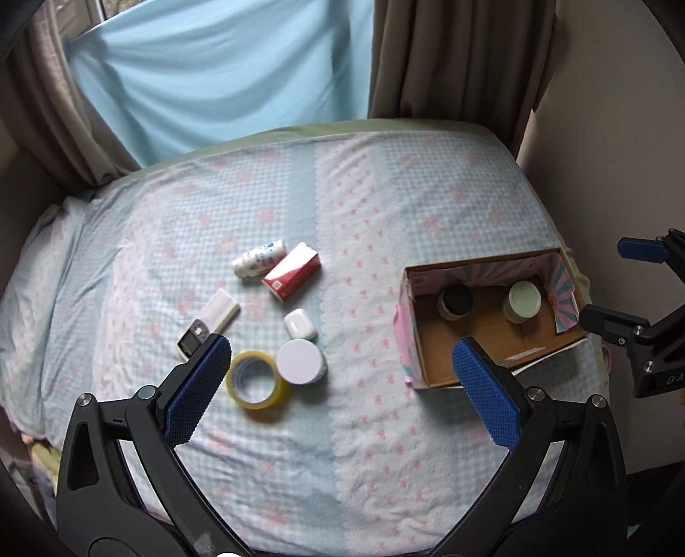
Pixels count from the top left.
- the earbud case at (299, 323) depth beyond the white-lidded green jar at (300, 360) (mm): 65
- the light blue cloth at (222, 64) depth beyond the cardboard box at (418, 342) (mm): 355
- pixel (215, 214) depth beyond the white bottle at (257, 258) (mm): 116
